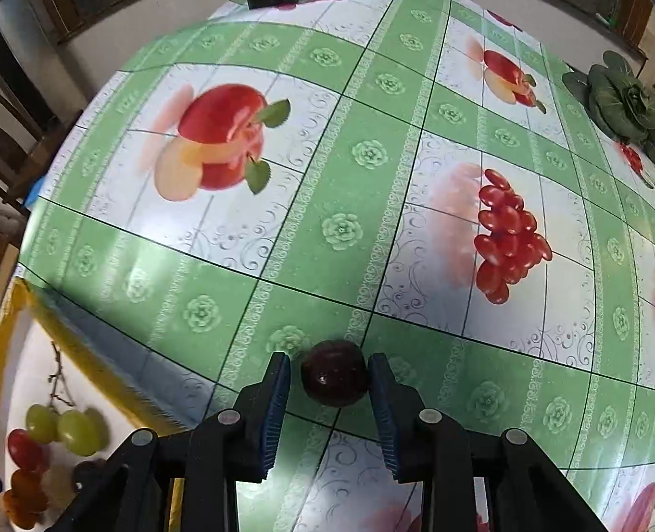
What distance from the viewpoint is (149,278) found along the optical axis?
15.1cm

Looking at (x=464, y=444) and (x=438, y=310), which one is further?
(x=438, y=310)

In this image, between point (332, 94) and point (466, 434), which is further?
point (332, 94)

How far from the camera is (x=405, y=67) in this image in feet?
0.64

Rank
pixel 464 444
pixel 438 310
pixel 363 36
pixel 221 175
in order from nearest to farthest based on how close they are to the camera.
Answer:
1. pixel 464 444
2. pixel 438 310
3. pixel 221 175
4. pixel 363 36

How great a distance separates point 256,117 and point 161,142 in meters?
0.07

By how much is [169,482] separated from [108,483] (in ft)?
0.07

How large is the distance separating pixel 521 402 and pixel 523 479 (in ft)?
0.28

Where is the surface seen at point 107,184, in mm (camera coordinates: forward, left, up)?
(158, 152, 59)

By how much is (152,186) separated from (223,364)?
11.8cm

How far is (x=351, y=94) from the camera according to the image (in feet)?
0.60

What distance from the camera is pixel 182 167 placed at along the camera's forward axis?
16.1cm

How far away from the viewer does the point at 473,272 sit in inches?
5.70

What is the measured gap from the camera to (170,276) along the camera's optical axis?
0.15m

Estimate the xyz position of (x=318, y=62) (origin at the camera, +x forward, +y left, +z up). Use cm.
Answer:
(17.9, 0.6, 14.9)

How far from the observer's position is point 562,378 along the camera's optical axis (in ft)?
0.38

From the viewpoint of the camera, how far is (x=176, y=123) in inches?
6.48

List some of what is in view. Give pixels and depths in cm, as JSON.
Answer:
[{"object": "counter", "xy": [358, 156], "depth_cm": 17.6}]
